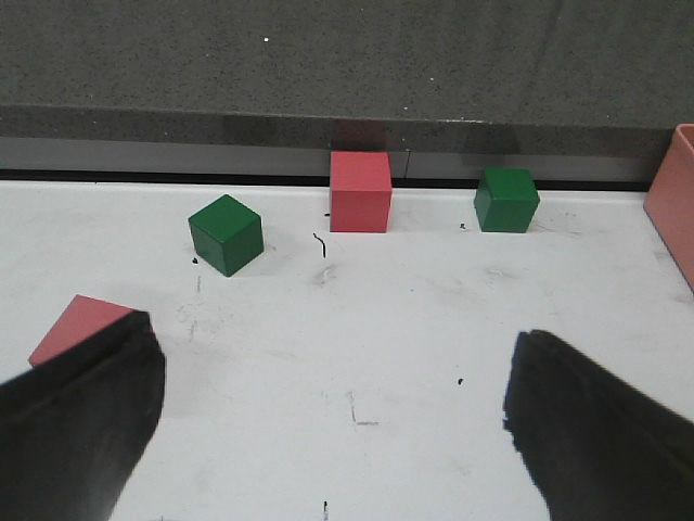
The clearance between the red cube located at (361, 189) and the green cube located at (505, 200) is 10 centimetres.
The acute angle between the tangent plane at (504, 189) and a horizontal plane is 3°.
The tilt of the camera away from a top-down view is 40°.
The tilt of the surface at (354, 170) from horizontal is 1°.
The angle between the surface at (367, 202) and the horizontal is 89°.
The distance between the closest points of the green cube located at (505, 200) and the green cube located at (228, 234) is 22 centimetres.
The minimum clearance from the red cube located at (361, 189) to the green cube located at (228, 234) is 7 centimetres.
